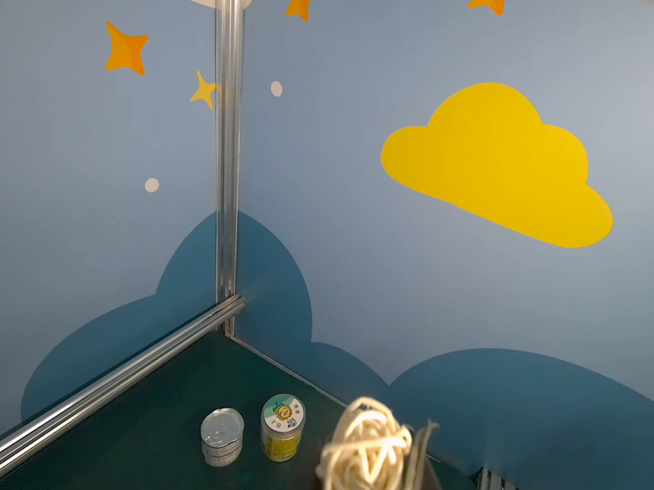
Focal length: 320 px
Prompt: Before the grasp: does the silver can seen at (223,425) fit within a 4.9 cm grip aperture? Write 1 for yes and 0 for no.
Response: 0

Prompt: Where along the depth axis is the silver can seen at (223,425), counting from the camera?
Response: 58.9 cm

